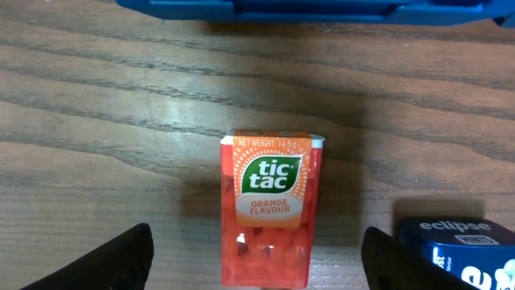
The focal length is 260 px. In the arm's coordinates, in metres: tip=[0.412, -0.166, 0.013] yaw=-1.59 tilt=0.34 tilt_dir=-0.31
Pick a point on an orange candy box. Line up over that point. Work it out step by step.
Orange candy box: pixel (273, 210)
Going straight down, the gripper lands at: (252, 234)
Offset right in the picture ≈ 0.008 m
Offset up in the picture ≈ 0.010 m
Picture right, in the arm's axes = (cos(yaw), sin(yaw)) = (cos(-1.59), sin(-1.59)) = (-0.019, -1.000)
Picture up, in the arm's axes = (-sin(yaw), cos(yaw)) = (1.000, -0.019)
Move = offset right × picture right + offset up × picture up = 0.008 × (-0.019, -1.000) + 0.010 × (1.000, -0.019) = (0.010, -0.008) m
Target = tip + move = (0.412, -0.166) + (0.010, -0.008) = (0.422, -0.174) m
Length of the move = √(0.010² + (-0.008)²) = 0.013 m
Already lined up (within 0.02 m)? 0.013 < 0.02, so yes
